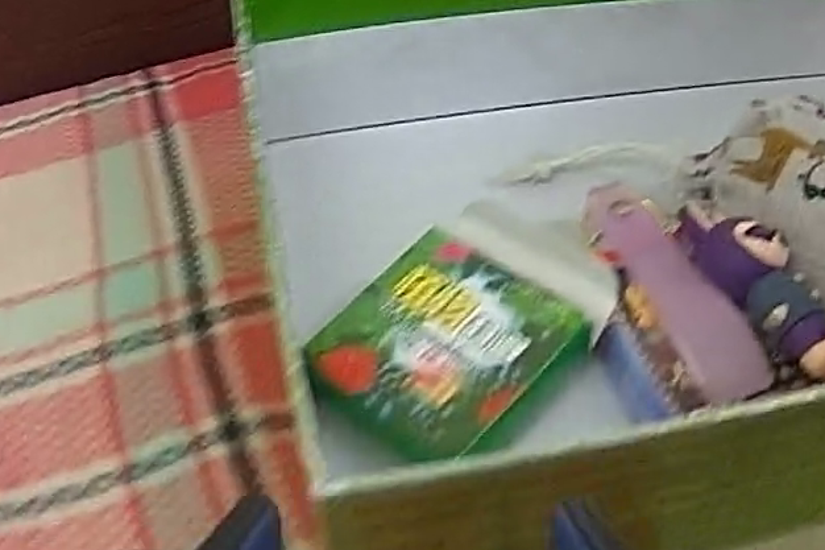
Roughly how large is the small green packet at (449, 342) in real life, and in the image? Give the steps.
Actual size ≈ 6.2 cm
Edge pixels: (368, 433), (514, 272)
Size in pixels = √((514 - 368)² + (433 - 272)²) = 217 px
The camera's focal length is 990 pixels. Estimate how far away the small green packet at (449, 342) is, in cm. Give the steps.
Distance = focal length × actual size / size in pixels = 990 × 6.2 / 217 = 28.3 cm
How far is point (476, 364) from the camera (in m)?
0.259
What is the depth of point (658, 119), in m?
0.373
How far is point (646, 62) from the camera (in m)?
0.373
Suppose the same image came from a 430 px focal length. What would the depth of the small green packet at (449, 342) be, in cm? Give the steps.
Distance = focal length × actual size / size in pixels = 430 × 6.2 / 217 = 12.3 cm
